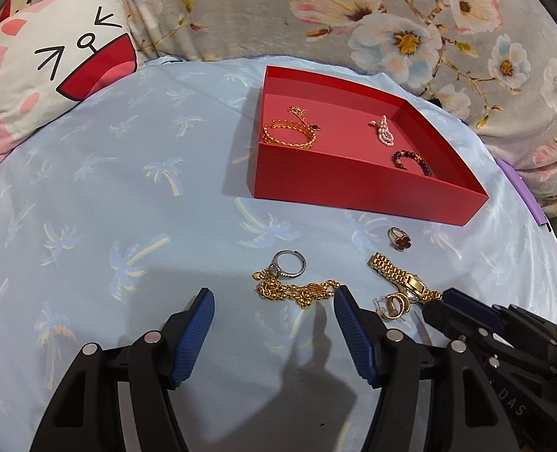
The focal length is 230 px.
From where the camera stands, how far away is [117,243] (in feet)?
0.429

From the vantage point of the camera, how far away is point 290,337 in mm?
117

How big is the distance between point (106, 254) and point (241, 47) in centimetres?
49.9

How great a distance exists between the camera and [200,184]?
0.585ft

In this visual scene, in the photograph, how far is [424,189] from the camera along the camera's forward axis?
0.166 metres

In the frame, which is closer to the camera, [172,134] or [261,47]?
[172,134]

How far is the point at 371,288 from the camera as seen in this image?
0.470 feet

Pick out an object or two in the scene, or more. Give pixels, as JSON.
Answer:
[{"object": "gold chain", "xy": [295, 290]}]

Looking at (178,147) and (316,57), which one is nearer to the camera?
(178,147)

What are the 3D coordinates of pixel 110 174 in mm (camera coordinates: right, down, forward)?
(-152, -47, 169)

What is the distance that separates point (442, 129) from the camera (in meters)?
0.360

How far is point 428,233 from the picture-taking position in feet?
0.619

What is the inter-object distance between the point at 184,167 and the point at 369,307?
18.2 cm

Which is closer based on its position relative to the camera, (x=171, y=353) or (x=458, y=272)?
(x=171, y=353)

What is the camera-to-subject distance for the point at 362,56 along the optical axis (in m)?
0.398

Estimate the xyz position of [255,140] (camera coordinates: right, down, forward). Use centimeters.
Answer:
(-2.4, -8.9, 23.1)

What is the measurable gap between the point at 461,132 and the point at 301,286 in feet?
1.713

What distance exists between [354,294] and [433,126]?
0.917 feet
